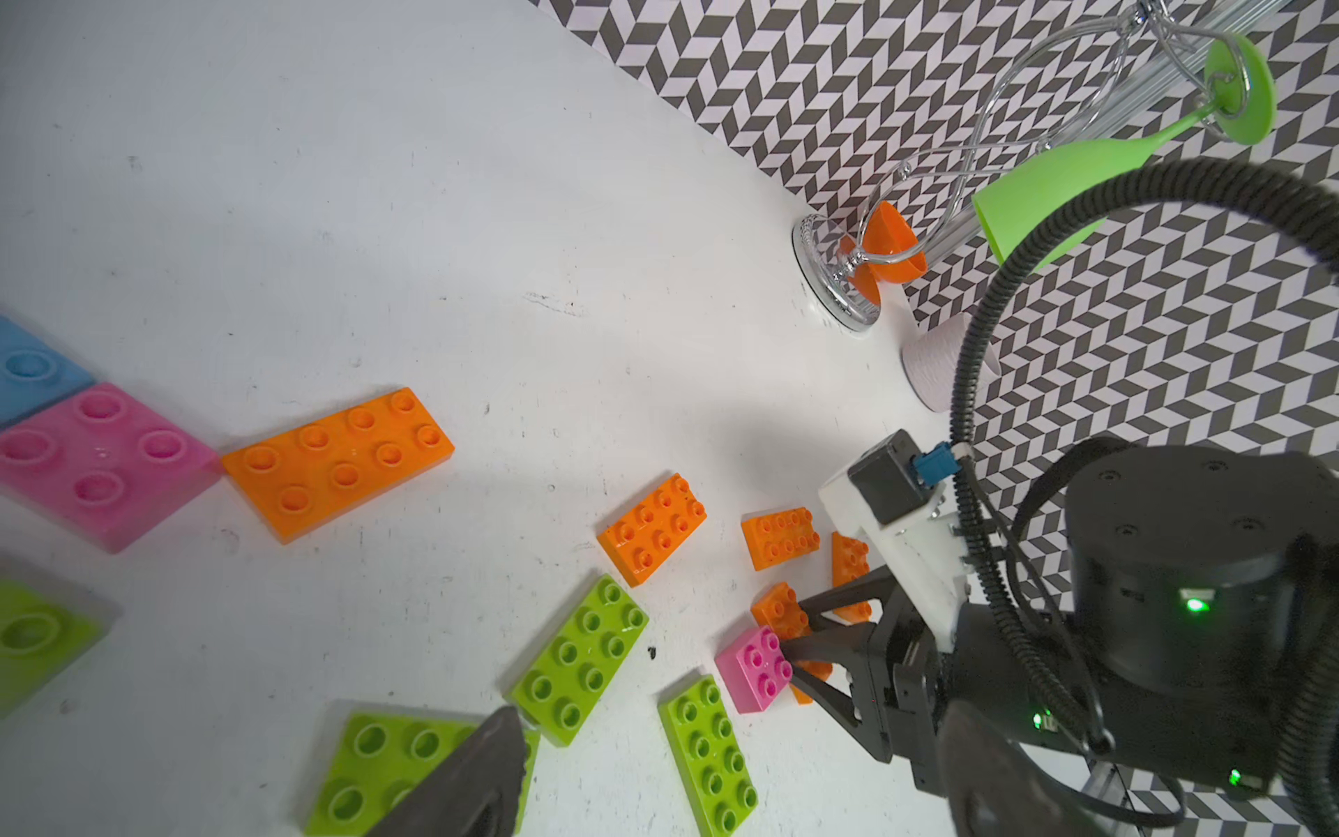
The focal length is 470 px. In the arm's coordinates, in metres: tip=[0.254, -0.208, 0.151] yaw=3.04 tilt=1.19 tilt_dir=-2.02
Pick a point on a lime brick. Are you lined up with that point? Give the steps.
Lime brick: pixel (404, 768)
Going straight down, the gripper lands at: (480, 743)
Gap right in the picture: about -0.025 m
Gap up in the picture: about -0.008 m
Picture right, in the arm's axes = (cos(yaw), sin(yaw)) = (cos(3.04), sin(3.04)) = (-0.995, 0.101)
Picture up, in the arm's axes = (-sin(yaw), cos(yaw)) = (-0.101, -0.995)
Move = gap right * picture right + gap up * picture up = -0.025 * (-0.995, 0.101) + (-0.008) * (-0.101, -0.995) = (0.026, 0.005) m
Target = tip + move = (0.254, -0.208) + (0.026, 0.005) = (0.280, -0.203) m
Length of the move = sqrt(0.026^2 + 0.005^2) = 0.026 m
Lined up (within 0.02 m)? 0.026 >= 0.02, so no
